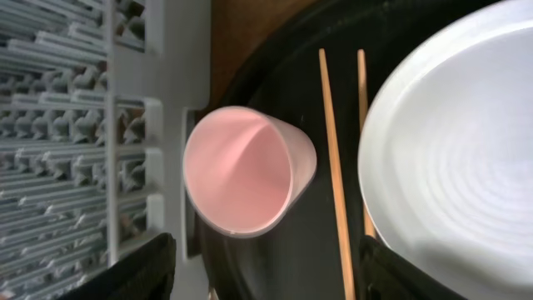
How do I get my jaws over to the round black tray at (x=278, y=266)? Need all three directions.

Right by 1.3 cm, down by 13.0 cm and forward by 11.0 cm.

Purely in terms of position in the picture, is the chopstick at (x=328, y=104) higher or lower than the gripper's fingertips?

Higher.

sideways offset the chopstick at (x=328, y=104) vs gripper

Right by 5.0 cm.

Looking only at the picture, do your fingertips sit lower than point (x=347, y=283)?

No.

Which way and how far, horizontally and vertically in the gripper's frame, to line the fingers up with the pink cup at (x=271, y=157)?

Right by 0.5 cm and down by 2.9 cm.

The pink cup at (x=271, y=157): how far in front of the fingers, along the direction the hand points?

13.3 cm.

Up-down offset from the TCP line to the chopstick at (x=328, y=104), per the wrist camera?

Up by 1.4 cm.

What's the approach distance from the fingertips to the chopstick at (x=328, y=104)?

13.9 cm.

